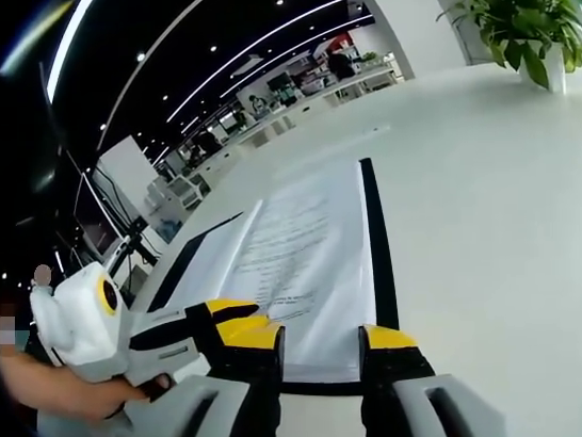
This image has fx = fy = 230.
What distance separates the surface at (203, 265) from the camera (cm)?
Estimated at 36.8 cm.
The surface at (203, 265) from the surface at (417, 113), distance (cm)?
I'd say 52.2 cm.
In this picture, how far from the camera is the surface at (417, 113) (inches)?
15.3 in from the camera.
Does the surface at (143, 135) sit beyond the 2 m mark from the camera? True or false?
True
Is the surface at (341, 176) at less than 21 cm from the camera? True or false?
False
